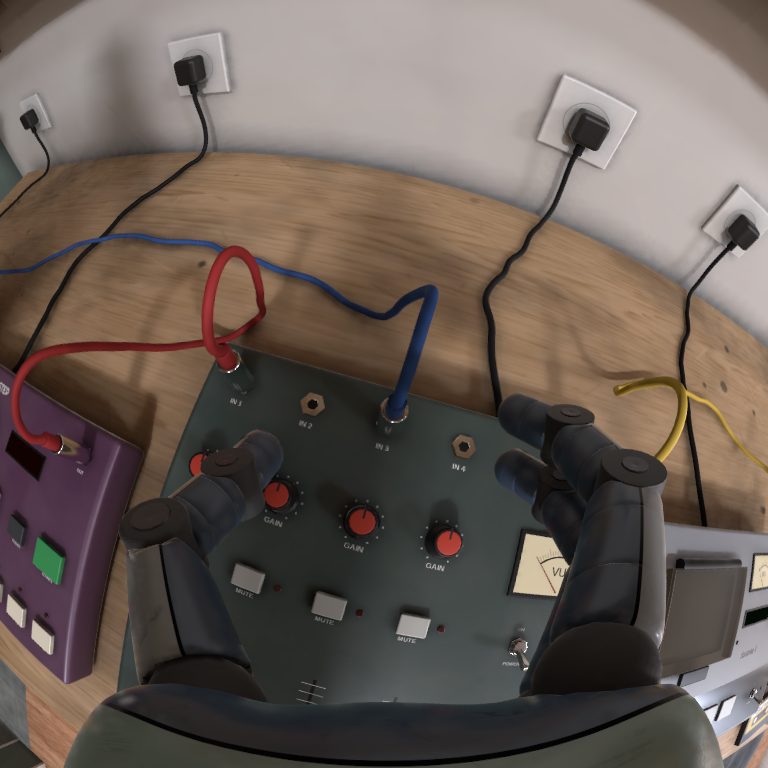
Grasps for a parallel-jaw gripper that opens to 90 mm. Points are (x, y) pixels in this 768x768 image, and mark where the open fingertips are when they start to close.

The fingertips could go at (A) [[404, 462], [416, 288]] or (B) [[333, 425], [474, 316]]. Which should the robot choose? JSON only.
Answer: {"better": "B", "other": "blocked"}

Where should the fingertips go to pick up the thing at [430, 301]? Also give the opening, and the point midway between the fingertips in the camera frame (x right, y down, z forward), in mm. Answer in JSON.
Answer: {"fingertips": [[380, 351], [441, 370]], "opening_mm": 28, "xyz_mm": [12, -10, 153]}

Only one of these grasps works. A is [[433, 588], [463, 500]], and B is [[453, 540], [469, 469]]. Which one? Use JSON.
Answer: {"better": "A", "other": "finger_hits_object"}

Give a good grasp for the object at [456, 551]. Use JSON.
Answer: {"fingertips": [[432, 578], [449, 505]]}

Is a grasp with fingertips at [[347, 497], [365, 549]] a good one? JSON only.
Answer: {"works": true}

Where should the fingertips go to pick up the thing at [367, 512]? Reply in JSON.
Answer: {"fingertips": [[358, 486], [365, 557]]}

